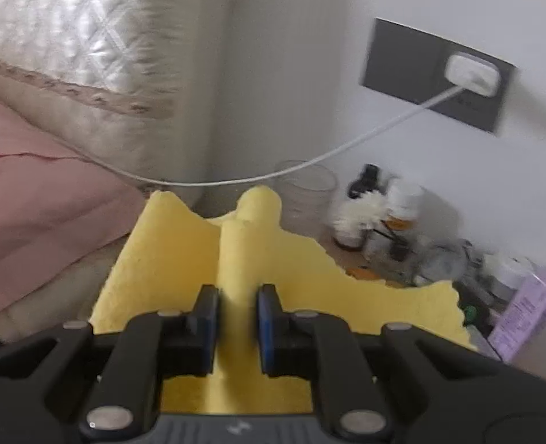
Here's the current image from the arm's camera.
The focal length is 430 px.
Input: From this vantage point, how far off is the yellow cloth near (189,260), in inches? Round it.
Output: 5
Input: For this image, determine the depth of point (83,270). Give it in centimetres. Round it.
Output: 46
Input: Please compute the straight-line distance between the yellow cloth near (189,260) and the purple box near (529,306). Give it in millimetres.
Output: 390
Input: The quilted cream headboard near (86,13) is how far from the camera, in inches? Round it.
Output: 19
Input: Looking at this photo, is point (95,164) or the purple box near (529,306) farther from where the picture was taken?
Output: point (95,164)
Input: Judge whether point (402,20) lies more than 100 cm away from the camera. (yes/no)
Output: no
